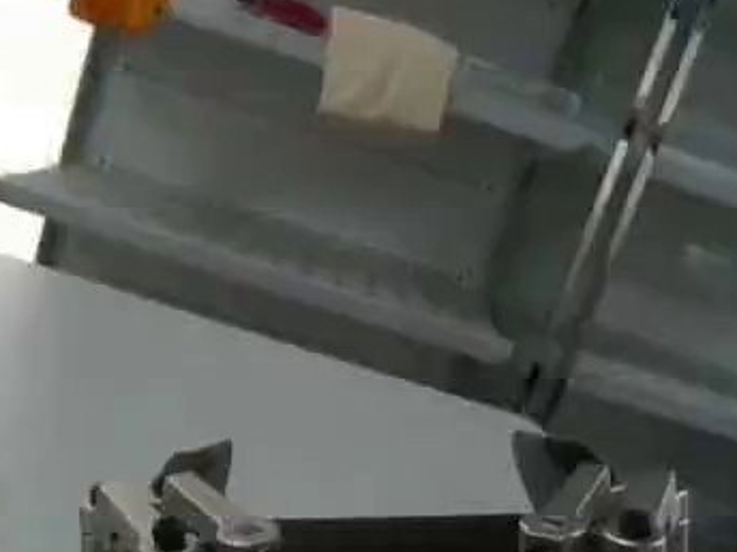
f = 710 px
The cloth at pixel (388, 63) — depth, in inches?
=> 42.7
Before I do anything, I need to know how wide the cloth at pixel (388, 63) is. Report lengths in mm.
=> 190
